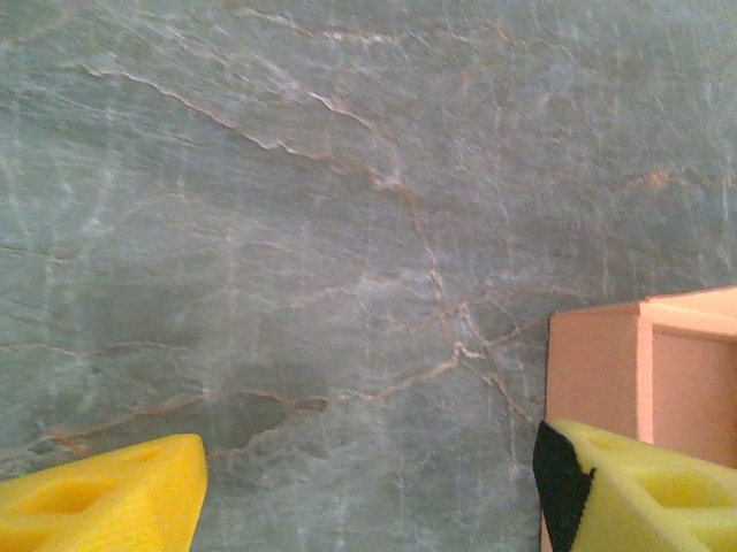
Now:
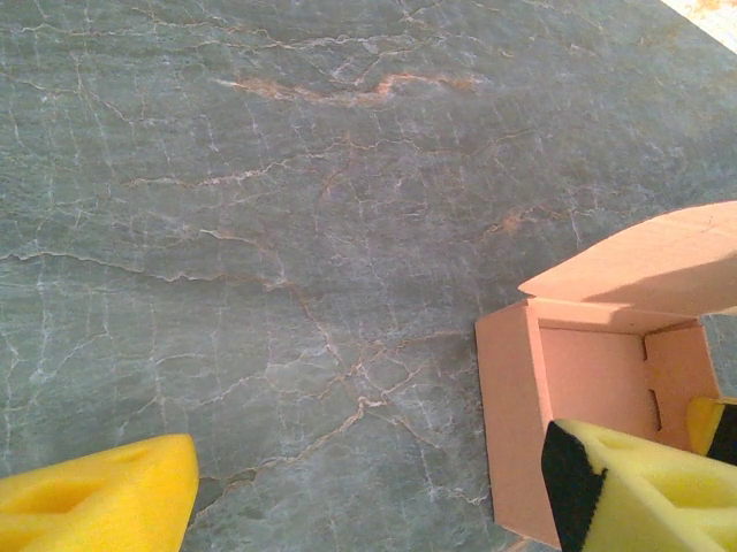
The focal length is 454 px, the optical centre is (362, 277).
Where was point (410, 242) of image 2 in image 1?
[545, 172]
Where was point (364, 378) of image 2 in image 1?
[466, 322]
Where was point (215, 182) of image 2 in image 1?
[338, 37]
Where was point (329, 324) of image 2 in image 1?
[439, 248]
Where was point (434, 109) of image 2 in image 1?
[601, 17]
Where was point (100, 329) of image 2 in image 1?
[174, 187]
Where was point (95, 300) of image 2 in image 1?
[172, 149]
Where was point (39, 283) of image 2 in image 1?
[109, 110]
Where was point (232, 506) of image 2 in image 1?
[293, 436]
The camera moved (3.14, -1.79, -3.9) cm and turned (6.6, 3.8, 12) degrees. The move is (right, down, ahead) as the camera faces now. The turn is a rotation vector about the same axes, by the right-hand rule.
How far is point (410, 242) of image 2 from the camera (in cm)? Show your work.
Match in image 1: (545, 172)
Lens distortion: small
Corrected for the turn = (545, 172) rotated by (-6.6, -3.8, -12) degrees = (488, 196)
Shift in x = 488 - 410 = 78 px
Pixels from centre = 488 - 362 = 126 px
Depth = (focal length × move right - pixels from centre × move ahead) / shift = (454 × 3.14 - 126 × (-3.9)) / 78 = (1425.56 - (-491.4)) / 78 = 1916.96 / 78 = 24.6 cm
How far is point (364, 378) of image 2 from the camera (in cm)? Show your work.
Match in image 1: (466, 322)
Lens distortion: small
Corrected for the turn = (466, 322) rotated by (-6.6, -3.8, -12) degrees = (449, 355)
Shift in x = 449 - 364 = 85 px
Pixels from centre = 449 - 362 = 87 px
Depth = (focal length × move right - pixels from centre × move ahead) / shift = (454 × 3.14 - 87 × (-3.9)) / 85 = (1425.56 - (-339.3)) / 85 = 1764.86 / 85 = 20.8 cm
